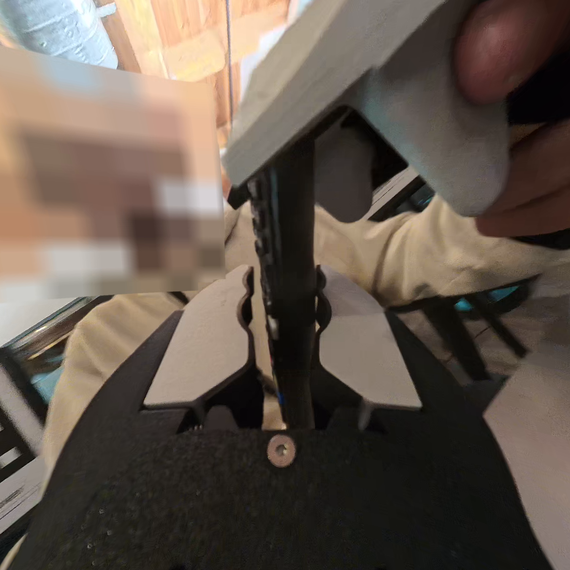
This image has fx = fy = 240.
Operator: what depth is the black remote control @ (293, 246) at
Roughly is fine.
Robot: approx. 0.08 m
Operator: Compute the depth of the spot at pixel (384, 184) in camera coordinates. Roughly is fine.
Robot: approx. 0.55 m
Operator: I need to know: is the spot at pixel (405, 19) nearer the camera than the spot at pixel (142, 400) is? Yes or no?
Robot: yes
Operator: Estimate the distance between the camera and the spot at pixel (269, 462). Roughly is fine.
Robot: approx. 0.05 m
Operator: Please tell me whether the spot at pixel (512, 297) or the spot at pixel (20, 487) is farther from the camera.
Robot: the spot at pixel (512, 297)
